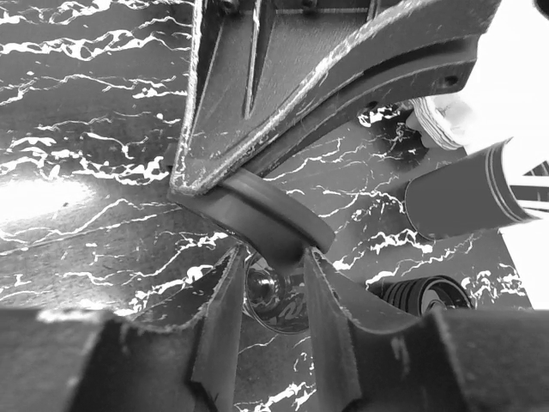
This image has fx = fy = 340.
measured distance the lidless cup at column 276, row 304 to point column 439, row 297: 209 millimetres
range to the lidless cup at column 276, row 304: 394 millimetres
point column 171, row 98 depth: 404 millimetres
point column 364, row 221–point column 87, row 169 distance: 350 millimetres
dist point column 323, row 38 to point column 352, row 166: 390 millimetres
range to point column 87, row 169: 348 millimetres
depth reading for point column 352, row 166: 490 millimetres
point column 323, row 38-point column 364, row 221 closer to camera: point column 323, row 38
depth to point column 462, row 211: 434 millimetres
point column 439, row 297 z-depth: 423 millimetres
